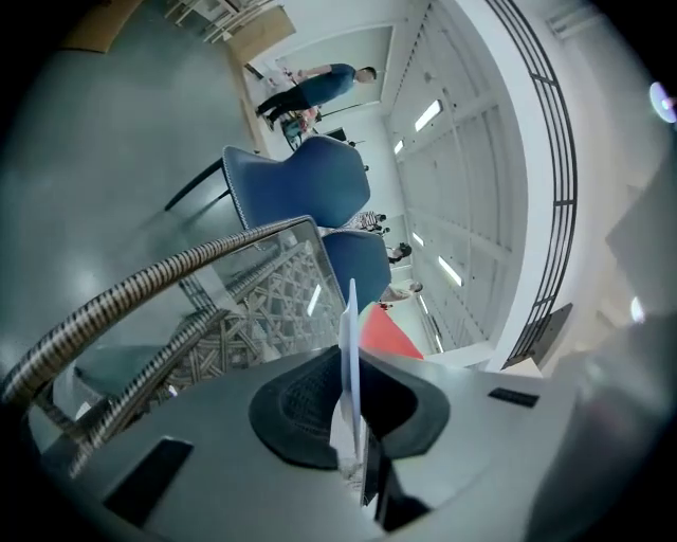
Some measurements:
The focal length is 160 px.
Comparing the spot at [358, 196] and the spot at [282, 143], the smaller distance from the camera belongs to the spot at [358, 196].
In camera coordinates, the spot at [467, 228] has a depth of 255 centimeters.
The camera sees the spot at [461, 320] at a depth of 337 centimeters.
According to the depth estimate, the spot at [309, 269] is 33 centimeters from the camera.
